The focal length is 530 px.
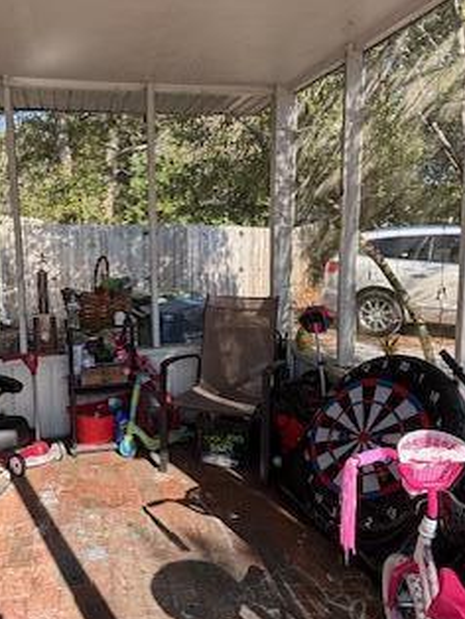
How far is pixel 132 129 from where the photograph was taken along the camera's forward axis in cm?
1058

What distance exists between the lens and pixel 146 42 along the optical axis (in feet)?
10.3

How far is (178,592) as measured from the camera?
7.02ft

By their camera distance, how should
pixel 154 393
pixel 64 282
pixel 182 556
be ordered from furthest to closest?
1. pixel 64 282
2. pixel 154 393
3. pixel 182 556

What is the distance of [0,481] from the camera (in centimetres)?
302

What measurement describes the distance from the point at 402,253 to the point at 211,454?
1.70 m

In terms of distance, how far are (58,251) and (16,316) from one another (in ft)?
8.76

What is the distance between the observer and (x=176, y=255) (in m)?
5.97

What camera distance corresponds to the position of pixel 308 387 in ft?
10.7

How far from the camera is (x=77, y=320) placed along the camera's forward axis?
376 cm

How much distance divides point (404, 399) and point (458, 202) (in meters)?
1.09

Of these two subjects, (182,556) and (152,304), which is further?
(152,304)

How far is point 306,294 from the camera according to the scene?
14.1ft

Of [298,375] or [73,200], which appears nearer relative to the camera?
[298,375]

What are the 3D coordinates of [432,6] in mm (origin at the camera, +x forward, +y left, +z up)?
(2737, -948, 1471)

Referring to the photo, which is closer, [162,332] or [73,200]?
[162,332]

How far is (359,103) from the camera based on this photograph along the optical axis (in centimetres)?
339

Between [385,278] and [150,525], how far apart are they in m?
2.05

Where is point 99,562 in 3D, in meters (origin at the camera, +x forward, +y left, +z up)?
(2.30, 0.60, -1.12)

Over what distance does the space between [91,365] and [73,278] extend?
130 inches

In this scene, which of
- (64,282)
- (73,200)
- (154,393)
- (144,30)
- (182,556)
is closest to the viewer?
(182,556)

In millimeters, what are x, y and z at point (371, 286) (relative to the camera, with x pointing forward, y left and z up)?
(3651, -885, 149)

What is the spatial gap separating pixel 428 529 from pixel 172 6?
257cm
